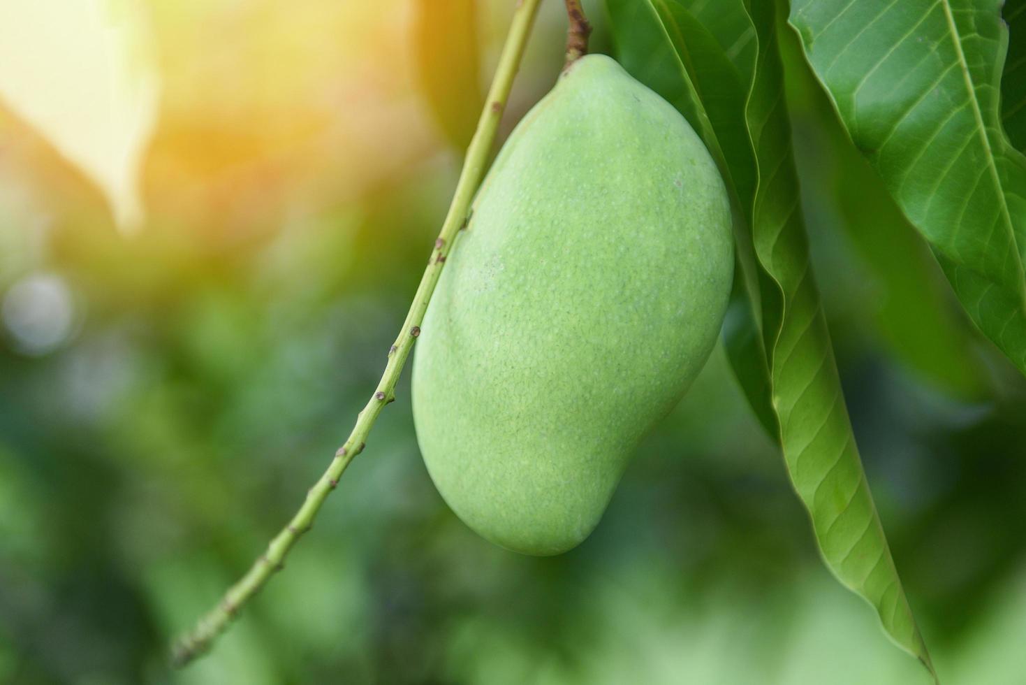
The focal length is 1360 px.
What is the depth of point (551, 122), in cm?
34.8
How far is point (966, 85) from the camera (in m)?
0.322
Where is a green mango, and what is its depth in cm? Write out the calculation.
Pixel: (573, 309)
Opposite edges: (490, 539), (647, 91)
Span in pixels = sqrt((647 - 490)**2 + (539 - 91)**2) = 475 px
Real span ~ 11.8 cm
Distance from the camera = focal length * real span / span in pixels = 1360 * 11.8 / 475 = 33.8 cm
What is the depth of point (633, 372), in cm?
33.6
